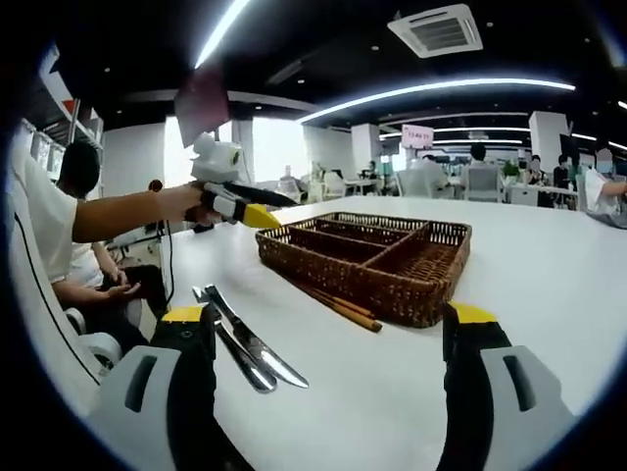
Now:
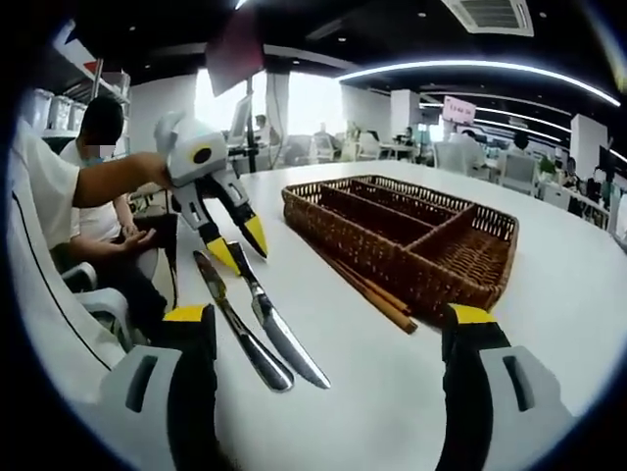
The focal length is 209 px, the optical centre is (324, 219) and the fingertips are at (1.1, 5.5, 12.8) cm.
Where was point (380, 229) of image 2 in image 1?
[344, 257]
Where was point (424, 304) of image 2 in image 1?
[386, 308]
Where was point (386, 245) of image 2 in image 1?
[345, 266]
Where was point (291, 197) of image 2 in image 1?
[264, 239]
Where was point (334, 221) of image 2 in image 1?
[302, 254]
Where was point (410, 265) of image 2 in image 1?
[367, 278]
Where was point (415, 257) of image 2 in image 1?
[369, 271]
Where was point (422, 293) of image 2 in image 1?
[381, 299]
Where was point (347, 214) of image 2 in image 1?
[314, 248]
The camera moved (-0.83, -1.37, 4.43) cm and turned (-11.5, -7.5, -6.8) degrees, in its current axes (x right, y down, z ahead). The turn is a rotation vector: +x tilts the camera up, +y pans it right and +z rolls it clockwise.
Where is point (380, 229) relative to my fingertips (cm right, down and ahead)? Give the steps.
Match in image 1: (344, 257)
Lens distortion: too large to triangulate
Depth: about 29.5 cm
Right of the camera: about 8.1 cm
Down from the camera: about 1.4 cm
From the fingertips = (right, down, depth) - fingertips = (8.1, 1.4, 29.5) - (1.1, 5.5, 12.8) = (7.0, -4.1, 16.7) cm
If I closed now, would that point be between the fingertips? no
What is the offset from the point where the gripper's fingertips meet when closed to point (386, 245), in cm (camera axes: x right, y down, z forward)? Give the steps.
Match in image 1: (345, 266)
Lens distortion: too large to triangulate
Depth: about 18.4 cm
Right of the camera: about 5.6 cm
Down from the camera: about 2.4 cm
From the fingertips = (right, down, depth) - fingertips = (5.6, 2.4, 18.4) - (1.1, 5.5, 12.8) = (4.5, -3.1, 5.6) cm
If I closed now, would that point be between the fingertips? no
